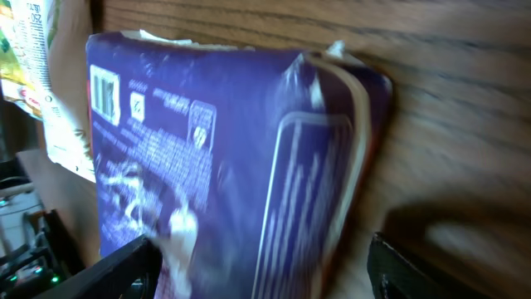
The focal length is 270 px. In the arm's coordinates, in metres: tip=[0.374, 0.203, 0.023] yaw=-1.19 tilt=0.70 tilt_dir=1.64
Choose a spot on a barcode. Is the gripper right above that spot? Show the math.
Barcode: at (104, 78)
Where the gripper would land: (262, 247)
Gap right in the picture ≈ -0.065 m
Gap up in the picture ≈ 0.057 m
Picture right, in the arm's axes = (cos(yaw), sin(yaw)) = (cos(-1.19), sin(-1.19)) = (0.372, -0.928)
Picture up, in the arm's axes = (-sin(yaw), cos(yaw)) = (0.928, 0.372)
Move = gap right · picture right + gap up · picture up = -0.065 · (0.372, -0.928) + 0.057 · (0.928, 0.372) = (0.029, 0.082) m
New position = tip + move = (0.374, 0.203) + (0.029, 0.082) = (0.403, 0.285) m
Distance to move = √(0.029² + 0.082²) = 0.087 m
Lined up (within 0.02 m)? 0.087 ≥ 0.02, so no
